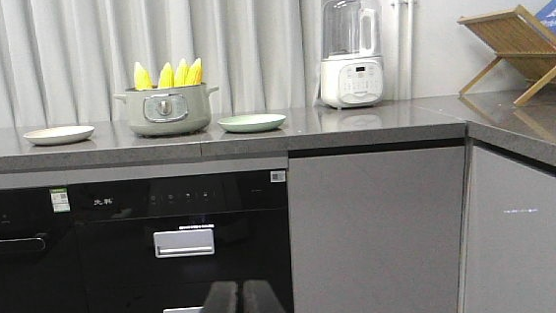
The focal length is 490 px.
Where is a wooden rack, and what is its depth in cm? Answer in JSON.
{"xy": [520, 40], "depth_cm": 148.9}
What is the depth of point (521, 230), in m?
1.05
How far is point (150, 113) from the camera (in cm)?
132.7
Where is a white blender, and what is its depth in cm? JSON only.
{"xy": [351, 67], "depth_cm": 161.7}
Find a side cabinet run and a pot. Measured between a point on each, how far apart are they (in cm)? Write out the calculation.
Side cabinet run: pixel (375, 218), depth ≈ 132.8 cm
Pot: pixel (167, 111), depth ≈ 131.9 cm
Offset across the image ≈ 63.0 cm
Depth offset = 132.8 − 131.9 = 0.9 cm
Distance = √(offset across the image² + depth offset²) = √(63.0² + 0.9²) = 63.0 cm
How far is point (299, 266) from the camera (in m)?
1.37
